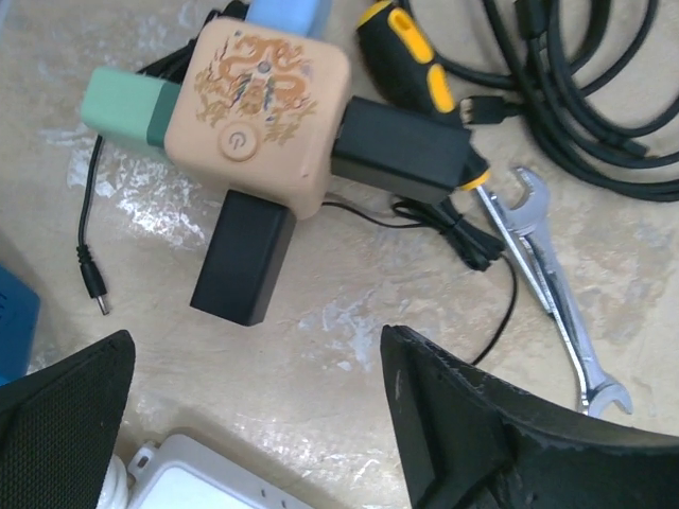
Seen from the camera, the yellow-black tool handle located at (407, 73) lies at a depth of 21.4cm.
For alignment with the wrench located at (523, 217), the direction of travel is right.
The lateral move that lines the hand up with the yellow-black tool handle located at (407, 73) is 6.5cm right.
The tan cube socket located at (263, 98) lies roughly 8.0cm from the fingertips.
In the gripper's forward direction, the gap from the tips to the wrench located at (523, 217) measures 10.4cm.
